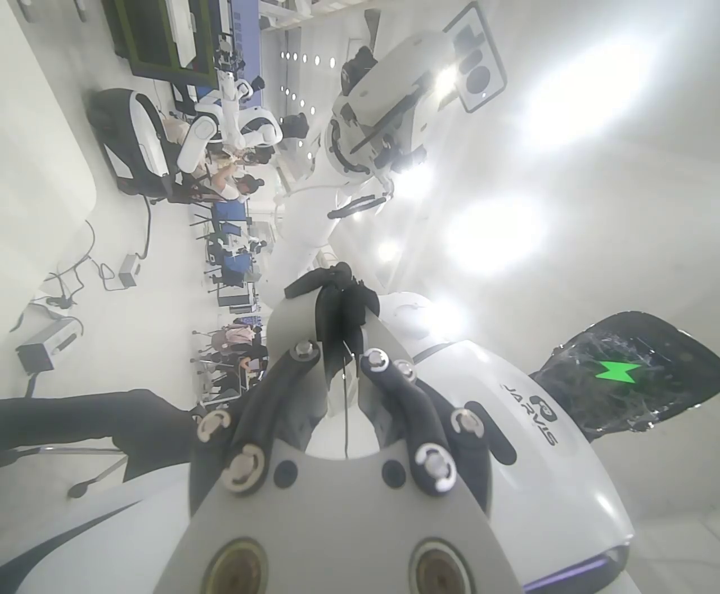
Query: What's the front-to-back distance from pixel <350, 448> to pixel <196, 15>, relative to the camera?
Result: ~5.3 feet
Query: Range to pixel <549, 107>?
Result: ~10.2 feet
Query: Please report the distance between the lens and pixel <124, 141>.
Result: ~5.6 feet
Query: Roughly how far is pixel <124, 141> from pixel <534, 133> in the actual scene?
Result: ~14.4 feet
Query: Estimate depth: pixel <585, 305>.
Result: ~10.7 feet
